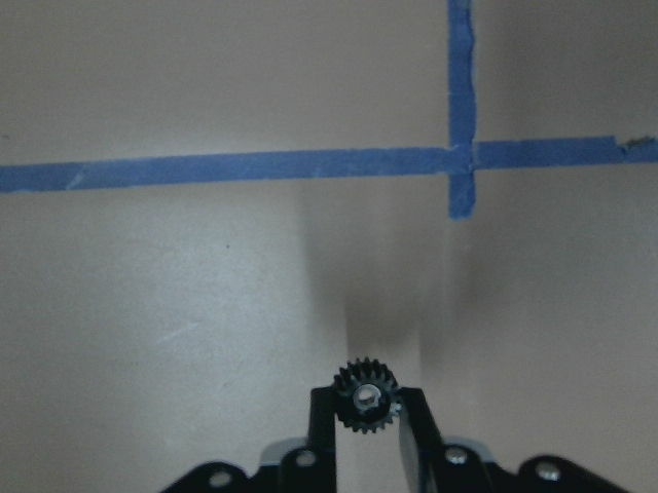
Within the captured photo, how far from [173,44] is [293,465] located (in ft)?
0.46

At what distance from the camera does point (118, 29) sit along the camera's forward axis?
165mm

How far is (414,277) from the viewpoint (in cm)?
17.9

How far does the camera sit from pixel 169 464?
0.19 meters

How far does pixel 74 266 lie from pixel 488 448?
0.573 feet

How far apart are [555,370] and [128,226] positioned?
17.1cm

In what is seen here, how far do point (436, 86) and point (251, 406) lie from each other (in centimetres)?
13.8

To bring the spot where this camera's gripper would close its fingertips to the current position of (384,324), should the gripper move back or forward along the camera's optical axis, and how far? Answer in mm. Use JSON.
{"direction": "forward", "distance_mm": 22}

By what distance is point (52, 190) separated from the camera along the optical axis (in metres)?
0.17

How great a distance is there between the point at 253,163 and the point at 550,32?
11.3cm

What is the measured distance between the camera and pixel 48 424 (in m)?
0.19

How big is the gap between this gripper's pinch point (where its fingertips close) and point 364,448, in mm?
38

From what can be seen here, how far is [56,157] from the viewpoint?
0.17 meters

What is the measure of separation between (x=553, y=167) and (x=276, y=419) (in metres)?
0.14

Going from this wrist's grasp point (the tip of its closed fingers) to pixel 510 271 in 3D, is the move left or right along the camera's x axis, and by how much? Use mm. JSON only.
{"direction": "right", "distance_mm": 55}

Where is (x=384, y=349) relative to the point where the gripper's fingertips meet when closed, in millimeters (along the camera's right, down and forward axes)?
(8, -18, 23)

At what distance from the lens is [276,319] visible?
0.596ft

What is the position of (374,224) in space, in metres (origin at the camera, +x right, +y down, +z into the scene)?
(0.016, -0.008, 0.176)

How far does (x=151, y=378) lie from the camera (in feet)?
0.61

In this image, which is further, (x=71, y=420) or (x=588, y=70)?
(x=71, y=420)

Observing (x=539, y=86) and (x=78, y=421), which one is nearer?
(x=539, y=86)

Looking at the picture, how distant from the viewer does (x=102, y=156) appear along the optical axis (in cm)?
17.2

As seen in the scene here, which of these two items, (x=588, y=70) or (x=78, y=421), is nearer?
(x=588, y=70)

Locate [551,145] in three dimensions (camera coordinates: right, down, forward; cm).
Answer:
(7.9, -3.6, 17.1)

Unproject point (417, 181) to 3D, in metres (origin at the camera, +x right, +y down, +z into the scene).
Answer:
(0.031, -0.024, 0.173)
